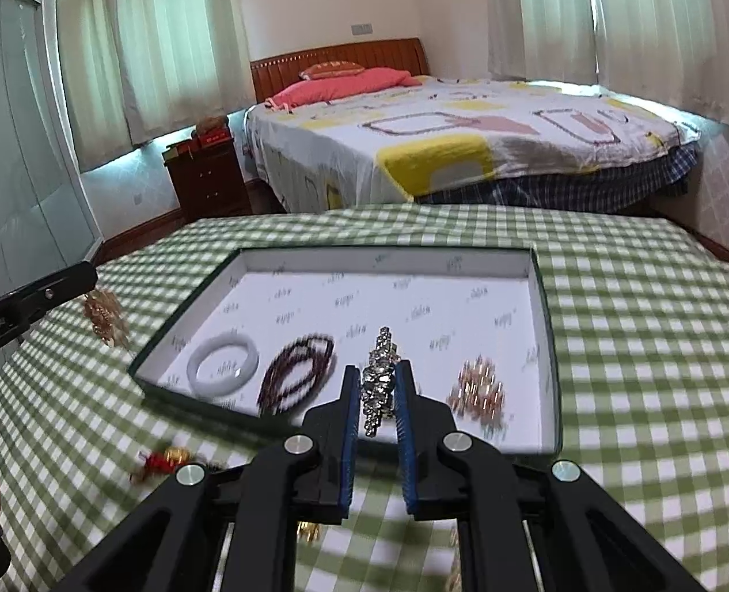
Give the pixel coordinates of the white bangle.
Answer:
(223, 361)

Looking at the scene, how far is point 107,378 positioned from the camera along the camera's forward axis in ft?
0.989

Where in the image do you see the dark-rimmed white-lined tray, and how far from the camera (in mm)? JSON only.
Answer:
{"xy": [538, 297], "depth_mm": 267}

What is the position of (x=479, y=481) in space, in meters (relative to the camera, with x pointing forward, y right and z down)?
(0.064, 0.024, 0.039)

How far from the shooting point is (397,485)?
18.9 centimetres

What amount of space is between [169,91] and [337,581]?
2604mm

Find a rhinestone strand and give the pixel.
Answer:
(380,383)

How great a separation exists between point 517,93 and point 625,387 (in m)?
1.441

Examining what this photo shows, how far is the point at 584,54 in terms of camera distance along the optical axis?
44.91 inches

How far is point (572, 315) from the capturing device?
274 mm

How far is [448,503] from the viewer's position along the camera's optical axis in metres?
0.064

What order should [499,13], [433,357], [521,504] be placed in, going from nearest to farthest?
[521,504] < [433,357] < [499,13]

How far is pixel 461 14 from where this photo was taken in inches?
71.00

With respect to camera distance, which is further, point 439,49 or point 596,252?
point 439,49

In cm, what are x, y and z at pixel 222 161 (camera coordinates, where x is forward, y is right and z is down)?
(195.5, -88.7, -82.8)

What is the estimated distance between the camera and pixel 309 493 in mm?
67

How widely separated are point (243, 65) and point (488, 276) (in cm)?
237.2

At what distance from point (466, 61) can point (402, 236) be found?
2.355m

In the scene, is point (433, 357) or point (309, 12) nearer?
point (433, 357)

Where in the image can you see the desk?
[675, 355]

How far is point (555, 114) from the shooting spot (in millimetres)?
809
